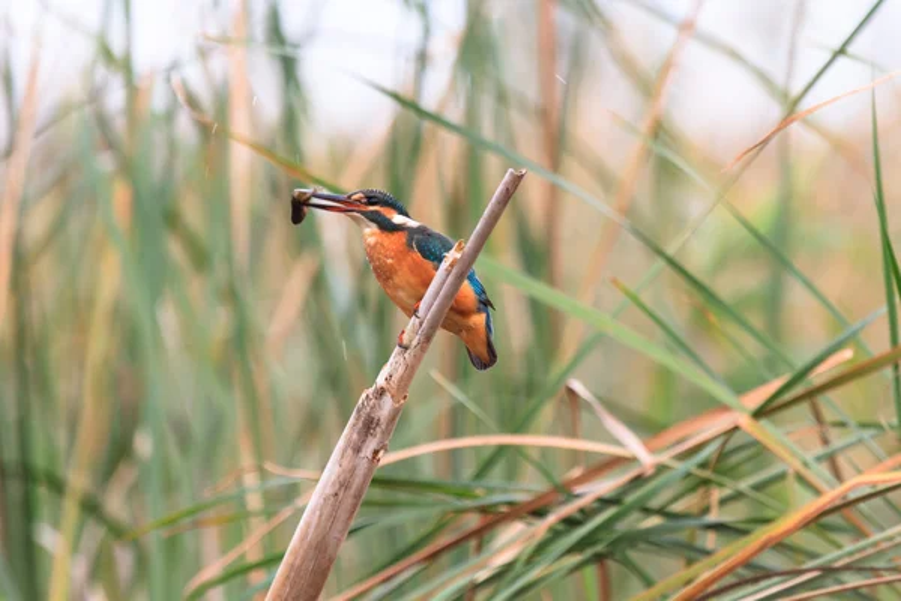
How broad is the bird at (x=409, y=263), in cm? 4.7
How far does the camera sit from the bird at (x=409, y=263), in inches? 35.9
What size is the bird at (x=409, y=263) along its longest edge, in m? 0.150
